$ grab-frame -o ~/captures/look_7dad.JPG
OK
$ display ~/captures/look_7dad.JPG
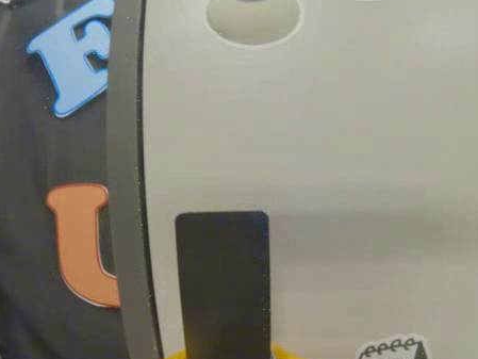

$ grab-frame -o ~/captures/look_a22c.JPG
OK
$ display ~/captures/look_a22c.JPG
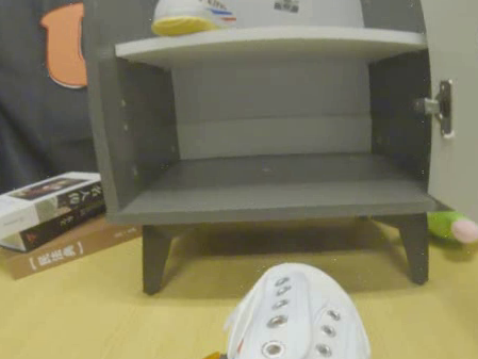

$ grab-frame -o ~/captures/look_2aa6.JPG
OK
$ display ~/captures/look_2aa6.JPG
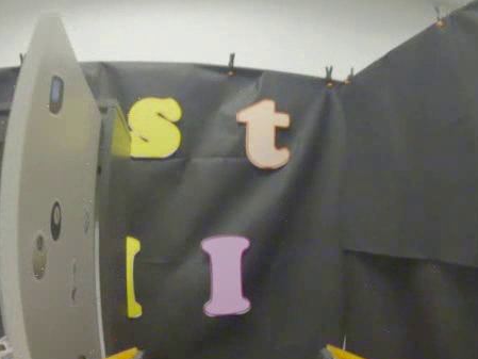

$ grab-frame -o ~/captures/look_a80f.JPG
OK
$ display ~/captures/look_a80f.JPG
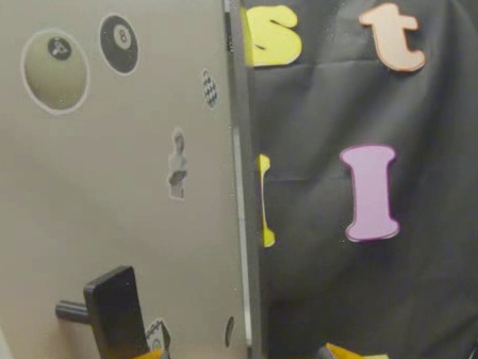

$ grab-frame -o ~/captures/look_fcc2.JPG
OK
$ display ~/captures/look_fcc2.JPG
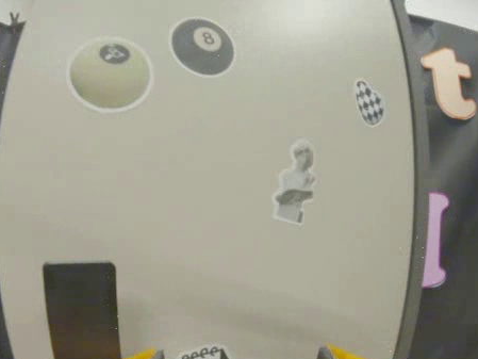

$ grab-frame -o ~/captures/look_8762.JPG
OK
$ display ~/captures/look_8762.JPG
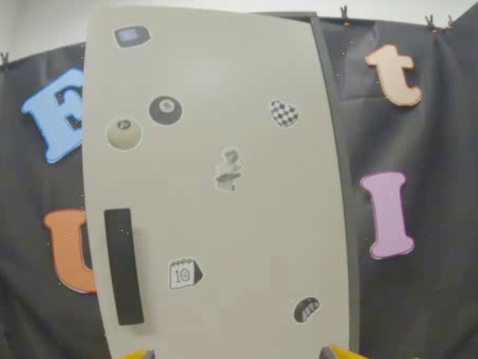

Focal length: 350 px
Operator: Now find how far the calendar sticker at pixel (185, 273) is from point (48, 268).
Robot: roughly 84.0 cm
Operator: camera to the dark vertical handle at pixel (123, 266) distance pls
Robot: Roughly 34.0 cm.
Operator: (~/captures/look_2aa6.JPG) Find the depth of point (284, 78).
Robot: The camera is 129.6 cm from point (284, 78).
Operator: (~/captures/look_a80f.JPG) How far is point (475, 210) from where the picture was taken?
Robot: Roughly 91.9 cm from the viewpoint.
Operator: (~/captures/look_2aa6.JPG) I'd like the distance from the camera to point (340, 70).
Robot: Estimated at 139.4 cm.
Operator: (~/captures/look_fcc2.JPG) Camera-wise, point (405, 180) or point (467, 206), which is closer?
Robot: Point (405, 180) is in front.
